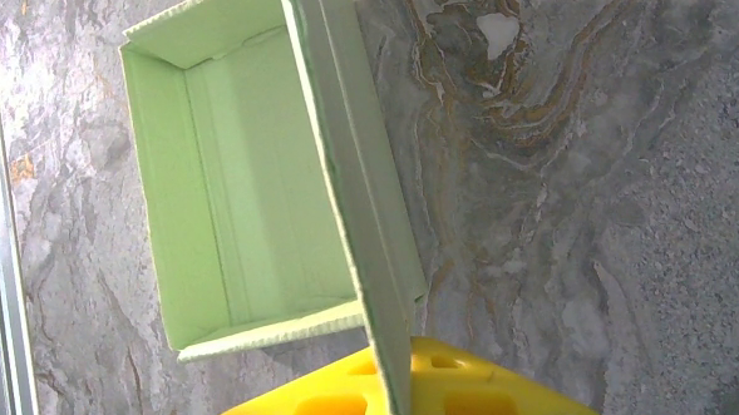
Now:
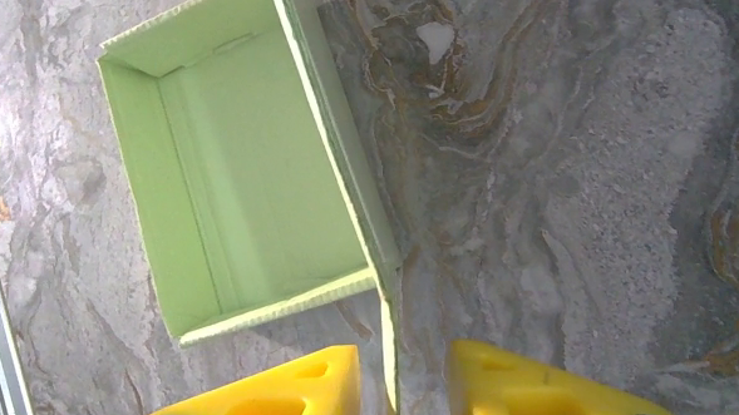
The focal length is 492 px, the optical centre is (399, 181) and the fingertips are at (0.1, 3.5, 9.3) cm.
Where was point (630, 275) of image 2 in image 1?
[693, 326]
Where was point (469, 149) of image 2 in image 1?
[521, 160]
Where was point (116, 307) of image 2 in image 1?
[125, 282]
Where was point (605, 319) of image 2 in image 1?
[657, 372]
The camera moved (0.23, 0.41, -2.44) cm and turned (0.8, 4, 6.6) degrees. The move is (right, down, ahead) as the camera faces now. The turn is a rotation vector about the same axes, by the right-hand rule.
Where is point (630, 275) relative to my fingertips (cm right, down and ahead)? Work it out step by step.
Match in image 1: (693, 326)
Lens distortion: small
Corrected for the turn = (693, 326) rotated by (-0.8, -4, -6.6) degrees = (664, 296)
Disparity in x = 664 - 630 = 34 px
Pixels from centre = 664 - 399 = 265 px
Depth = (focal length × move right - pixels from centre × move ahead) / disparity = (492 × 0.23 - 265 × (-2.44)) / 34 = (113.16 - (-646.6)) / 34 = 759.76 / 34 = 22.3 cm
Right of the camera = (x - centre x) × depth / focal length = (630 - 399) × 22.3 / 492 = 10.5 cm
Down from the camera = (y - centre y) × depth / focal length = (275 - 181) × 22.3 / 492 = 4.3 cm
From the fingertips = (right, down, depth) - fingertips = (10.5, 4.3, 22.3) - (0.1, 3.5, 9.3) = (10.4, 0.8, 13.0) cm
Between the fingers? no
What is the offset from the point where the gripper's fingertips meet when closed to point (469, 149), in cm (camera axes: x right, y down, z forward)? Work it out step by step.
Match in image 1: (521, 160)
Lens distortion: small
Corrected for the turn = (521, 160) rotated by (-0.8, -4, -6.6) degrees = (482, 155)
Disparity in x = 482 - 469 = 13 px
Pixels from centre = 482 - 399 = 83 px
Depth = (focal length × move right - pixels from centre × move ahead) / disparity = (492 × 0.23 - 83 × (-2.44)) / 13 = (113.16 - (-202.52)) / 13 = 315.68 / 13 = 24.3 cm
Right of the camera = (x - centre x) × depth / focal length = (469 - 399) × 24.3 / 492 = 3.5 cm
Down from the camera = (y - centre y) × depth / focal length = (149 - 181) × 24.3 / 492 = -1.6 cm
From the fingertips = (right, down, depth) - fingertips = (3.5, -1.6, 24.3) - (0.1, 3.5, 9.3) = (3.4, -5.1, 15.0) cm
Between the fingers? no
